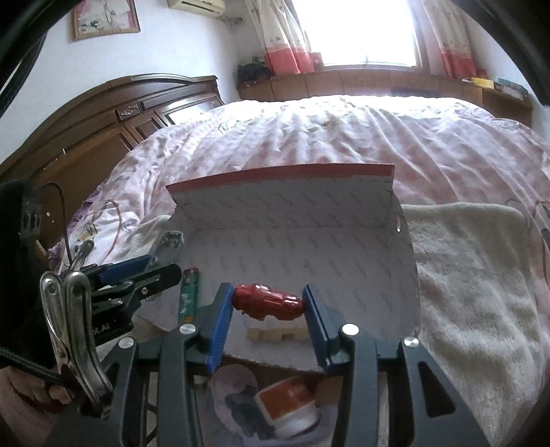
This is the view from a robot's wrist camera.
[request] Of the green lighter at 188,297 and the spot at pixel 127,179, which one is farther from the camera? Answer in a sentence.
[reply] That would be the spot at pixel 127,179.
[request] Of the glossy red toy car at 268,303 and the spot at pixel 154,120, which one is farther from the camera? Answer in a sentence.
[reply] That would be the spot at pixel 154,120.
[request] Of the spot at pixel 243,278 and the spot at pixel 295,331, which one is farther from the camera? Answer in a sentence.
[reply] That would be the spot at pixel 243,278.
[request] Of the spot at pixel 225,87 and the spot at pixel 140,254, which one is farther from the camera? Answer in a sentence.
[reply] That would be the spot at pixel 225,87.
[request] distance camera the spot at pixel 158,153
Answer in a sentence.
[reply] It's roughly 62.0 centimeters from the lens.
